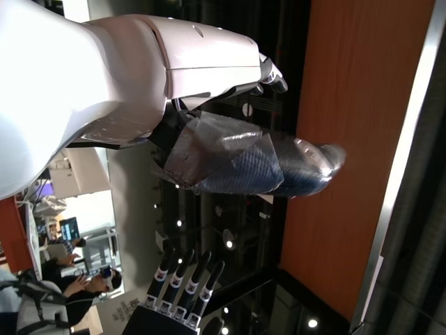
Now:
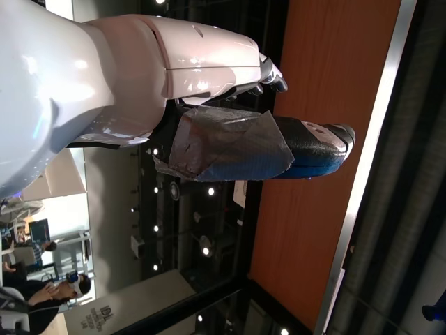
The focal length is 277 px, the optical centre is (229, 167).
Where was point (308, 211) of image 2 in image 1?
[341, 198]
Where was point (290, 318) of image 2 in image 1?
[324, 308]
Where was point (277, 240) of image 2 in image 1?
[308, 229]
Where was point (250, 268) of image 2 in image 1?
[280, 258]
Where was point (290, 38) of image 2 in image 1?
[316, 19]
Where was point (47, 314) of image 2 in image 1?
[82, 306]
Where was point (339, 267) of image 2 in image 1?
[377, 254]
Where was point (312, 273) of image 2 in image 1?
[347, 262]
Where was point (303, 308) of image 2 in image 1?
[338, 297]
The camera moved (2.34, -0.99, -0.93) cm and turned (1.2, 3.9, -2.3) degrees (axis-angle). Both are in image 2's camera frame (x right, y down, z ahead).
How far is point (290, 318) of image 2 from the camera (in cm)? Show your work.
Match in image 1: (324, 308)
Lens distortion: small
Without the rotation = (324, 308) rotated by (-1.2, -3.9, 2.3) degrees = (299, 316)
Disparity in x = 299 - 290 = 9 px, too small to triangulate
Depth ≈ 72.6 cm
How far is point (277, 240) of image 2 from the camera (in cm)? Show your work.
Match in image 1: (308, 229)
Lens distortion: small
Without the rotation = (308, 229) rotated by (-1.2, -3.9, 2.3) degrees = (286, 237)
Disparity in x = 286 - 277 = 9 px, too small to triangulate
Depth ≈ 74.7 cm
